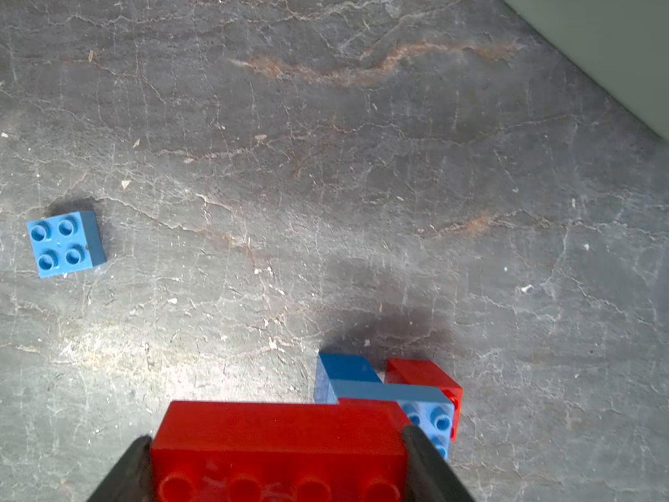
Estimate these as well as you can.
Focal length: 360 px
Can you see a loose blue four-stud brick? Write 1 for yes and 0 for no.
1
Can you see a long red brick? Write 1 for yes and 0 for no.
1
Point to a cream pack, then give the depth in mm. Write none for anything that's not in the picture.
none
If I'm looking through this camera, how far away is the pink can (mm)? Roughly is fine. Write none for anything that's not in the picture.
none
